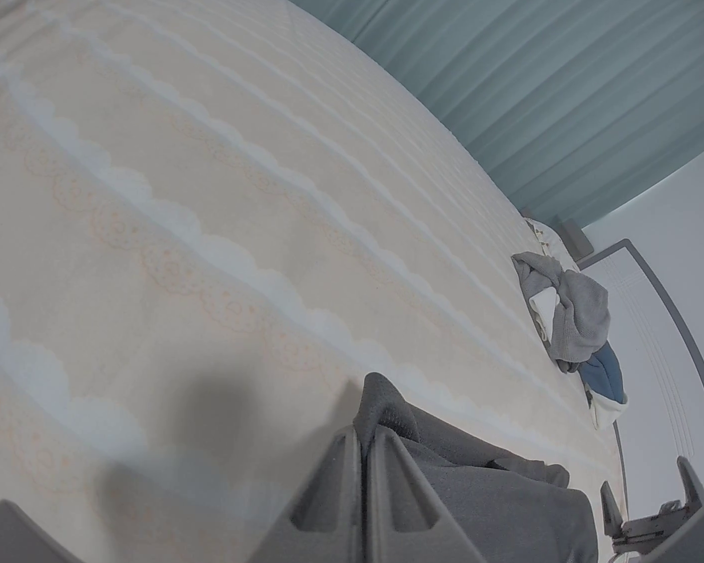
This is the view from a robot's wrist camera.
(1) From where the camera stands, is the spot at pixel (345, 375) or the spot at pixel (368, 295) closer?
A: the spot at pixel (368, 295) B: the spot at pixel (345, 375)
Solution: B
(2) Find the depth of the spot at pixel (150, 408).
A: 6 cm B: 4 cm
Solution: A
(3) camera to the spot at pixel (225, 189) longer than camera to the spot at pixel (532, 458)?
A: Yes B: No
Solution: B
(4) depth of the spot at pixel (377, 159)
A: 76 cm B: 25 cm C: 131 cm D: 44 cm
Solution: B
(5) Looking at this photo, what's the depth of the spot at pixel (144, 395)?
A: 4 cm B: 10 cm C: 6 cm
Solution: C
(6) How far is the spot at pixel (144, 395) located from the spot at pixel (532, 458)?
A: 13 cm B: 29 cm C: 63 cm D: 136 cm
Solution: B
